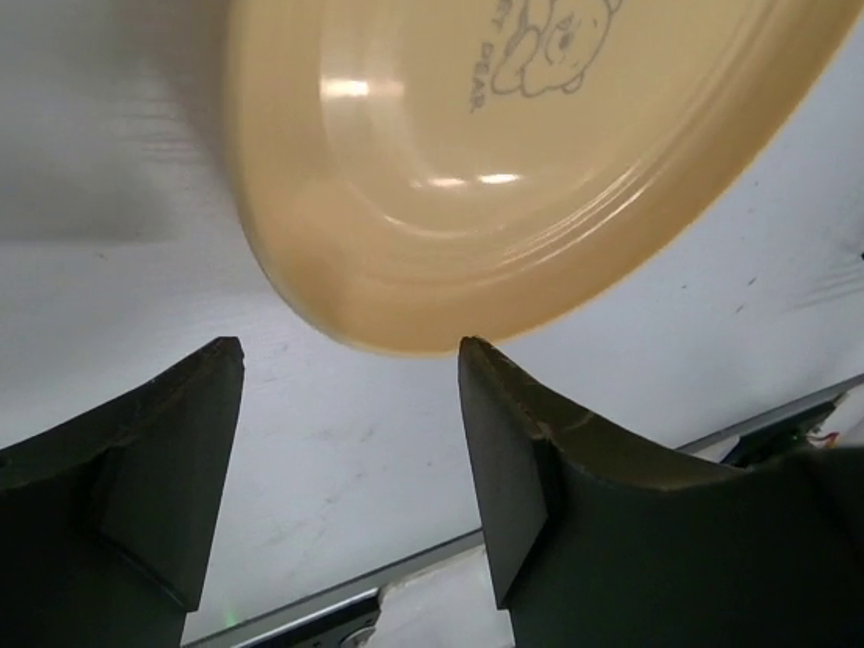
distance from fingertips to the pale yellow plate seen at (492, 95)	80 millimetres.
